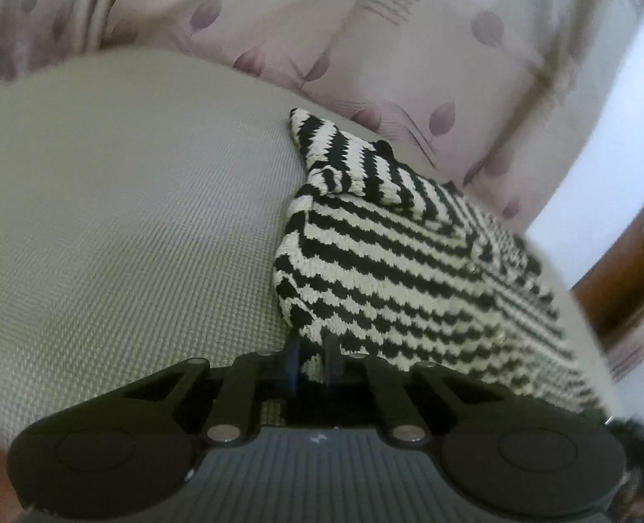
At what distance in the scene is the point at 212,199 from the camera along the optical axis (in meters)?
0.231

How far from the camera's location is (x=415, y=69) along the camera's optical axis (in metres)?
0.508

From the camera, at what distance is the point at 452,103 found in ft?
1.819

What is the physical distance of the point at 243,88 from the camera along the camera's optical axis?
0.454 metres

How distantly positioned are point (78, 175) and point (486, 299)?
15.56 inches

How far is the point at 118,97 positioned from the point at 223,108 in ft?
0.456

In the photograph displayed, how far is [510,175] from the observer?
2.037 feet

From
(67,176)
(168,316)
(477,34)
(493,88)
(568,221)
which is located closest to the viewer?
(168,316)

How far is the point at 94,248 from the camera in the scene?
150 mm

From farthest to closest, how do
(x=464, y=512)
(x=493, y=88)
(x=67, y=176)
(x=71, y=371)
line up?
1. (x=493, y=88)
2. (x=67, y=176)
3. (x=71, y=371)
4. (x=464, y=512)

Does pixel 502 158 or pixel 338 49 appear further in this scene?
pixel 502 158

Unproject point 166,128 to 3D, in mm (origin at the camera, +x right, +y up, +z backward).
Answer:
(-156, 135, -273)

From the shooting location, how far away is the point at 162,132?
10.37 inches

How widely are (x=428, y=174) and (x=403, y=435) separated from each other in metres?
0.598

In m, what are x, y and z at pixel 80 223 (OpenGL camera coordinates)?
(-0.150, 0.024, -0.155)

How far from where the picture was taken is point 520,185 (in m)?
0.656

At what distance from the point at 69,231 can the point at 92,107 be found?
19.9 centimetres

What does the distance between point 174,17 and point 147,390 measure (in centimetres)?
67.4

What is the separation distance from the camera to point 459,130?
23.38 inches

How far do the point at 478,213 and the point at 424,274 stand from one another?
0.925 ft

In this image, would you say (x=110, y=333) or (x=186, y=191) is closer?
(x=110, y=333)

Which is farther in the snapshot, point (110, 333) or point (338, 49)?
point (338, 49)

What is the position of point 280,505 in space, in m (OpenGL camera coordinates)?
(-0.007, -0.040, -0.040)
